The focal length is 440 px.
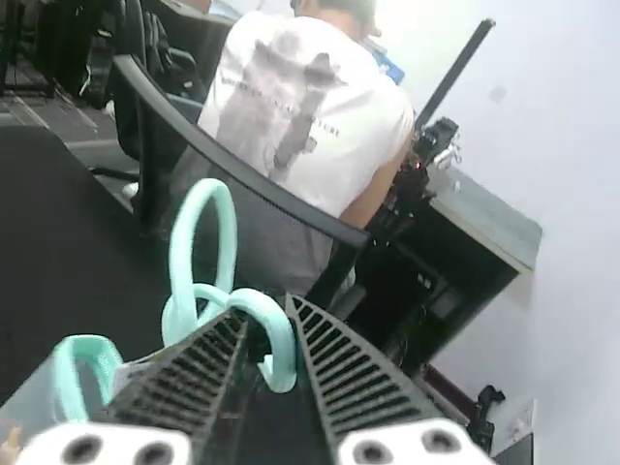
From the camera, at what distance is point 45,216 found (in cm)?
58.7

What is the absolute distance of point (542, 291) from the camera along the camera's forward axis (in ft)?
4.736

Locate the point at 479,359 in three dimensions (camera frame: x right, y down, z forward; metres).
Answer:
(0.622, 0.477, 1.575)

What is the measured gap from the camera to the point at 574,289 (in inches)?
54.13

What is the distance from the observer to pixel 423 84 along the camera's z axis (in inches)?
60.31

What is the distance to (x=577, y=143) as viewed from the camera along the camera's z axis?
4.481 feet

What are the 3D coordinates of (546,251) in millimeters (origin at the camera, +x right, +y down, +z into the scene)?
(794, 83, 1448)

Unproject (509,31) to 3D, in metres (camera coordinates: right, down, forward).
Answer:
(0.644, -0.613, 1.391)

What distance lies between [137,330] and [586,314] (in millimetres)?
1348

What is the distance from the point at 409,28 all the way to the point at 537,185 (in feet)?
2.222

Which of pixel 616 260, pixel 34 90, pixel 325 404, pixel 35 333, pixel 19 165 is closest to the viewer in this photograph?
pixel 325 404

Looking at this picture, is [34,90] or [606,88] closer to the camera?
[606,88]

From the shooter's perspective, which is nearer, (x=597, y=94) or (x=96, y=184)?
(x=96, y=184)

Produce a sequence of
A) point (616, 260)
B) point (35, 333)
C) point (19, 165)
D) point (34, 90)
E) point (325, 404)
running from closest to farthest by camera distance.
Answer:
point (325, 404)
point (35, 333)
point (19, 165)
point (616, 260)
point (34, 90)

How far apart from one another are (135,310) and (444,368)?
4.640ft

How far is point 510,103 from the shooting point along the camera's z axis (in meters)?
1.438

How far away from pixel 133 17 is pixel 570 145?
139.7 cm

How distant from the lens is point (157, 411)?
83 millimetres

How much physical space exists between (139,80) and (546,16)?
4.213 feet

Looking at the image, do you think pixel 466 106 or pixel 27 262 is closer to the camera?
pixel 27 262

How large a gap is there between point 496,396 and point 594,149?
0.863 meters

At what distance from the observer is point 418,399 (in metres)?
0.087

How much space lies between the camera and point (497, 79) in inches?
56.68
